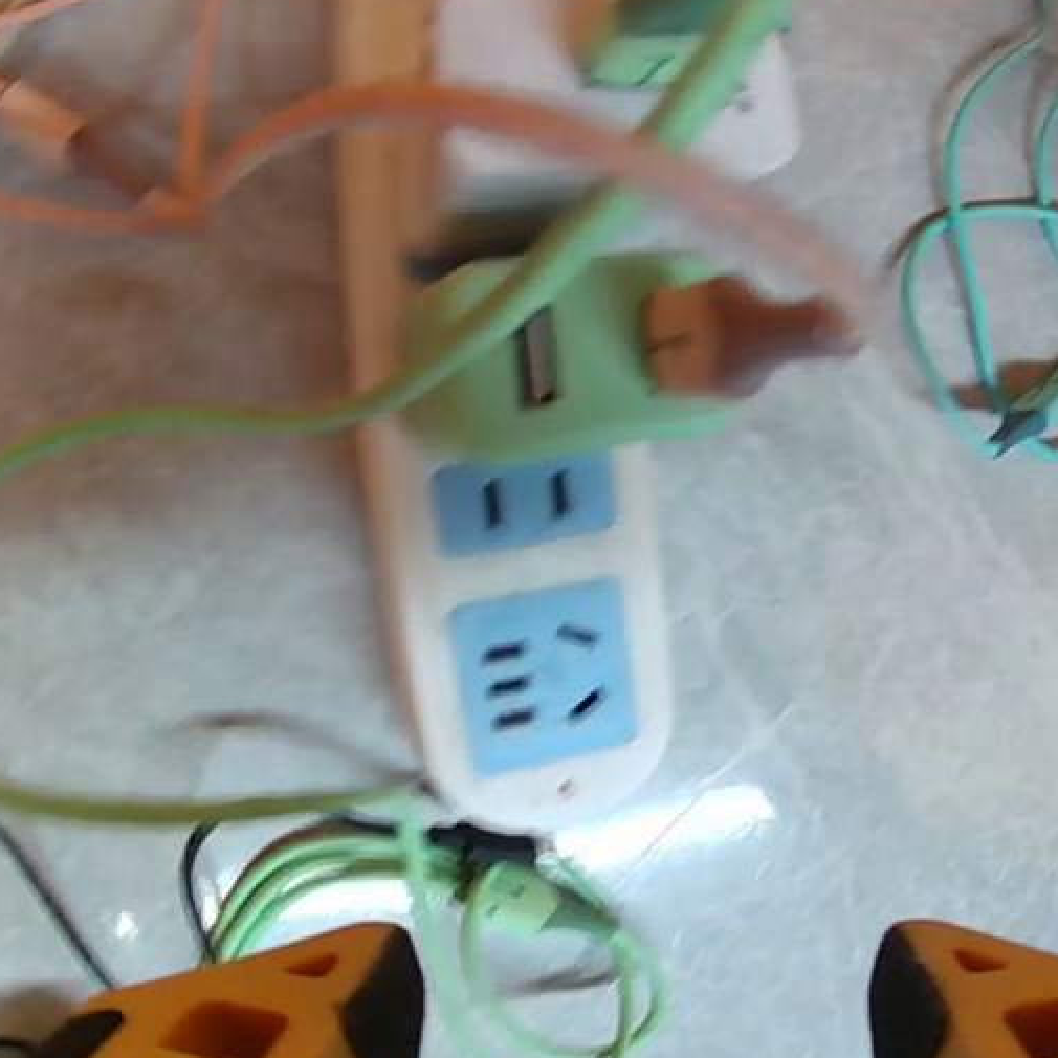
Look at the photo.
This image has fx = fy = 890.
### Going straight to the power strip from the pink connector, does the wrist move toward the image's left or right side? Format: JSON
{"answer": "left"}

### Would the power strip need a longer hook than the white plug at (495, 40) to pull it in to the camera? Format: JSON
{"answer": "yes"}

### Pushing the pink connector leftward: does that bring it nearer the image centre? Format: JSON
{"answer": "yes"}

